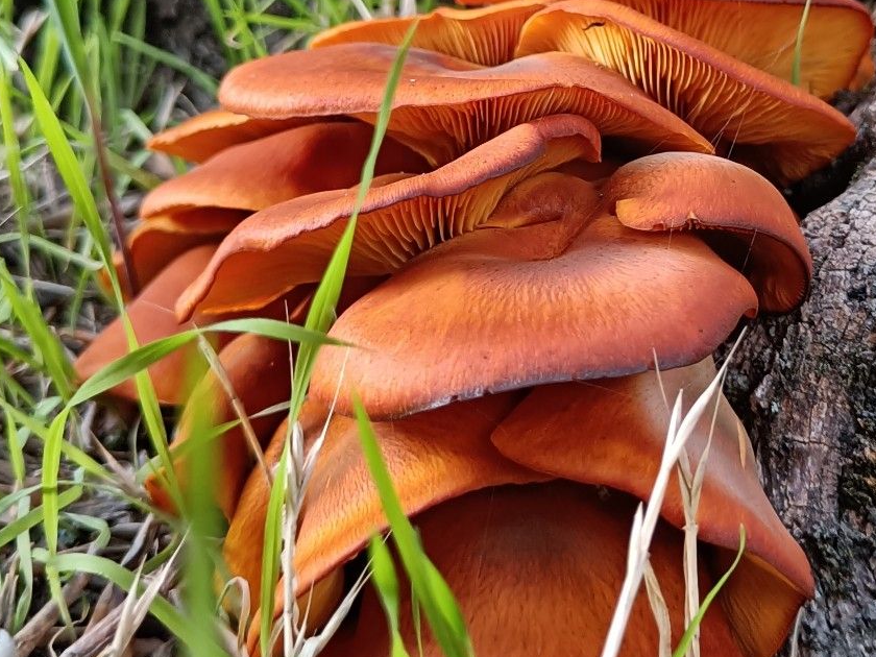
- I'd like the real length of the wrinkled mushroom cap located at <451, 98>, please.
- 9.6 cm
- Work out how far the wrinkled mushroom cap located at <451, 98> is from the camera's viewpoint.
- 27.3 cm
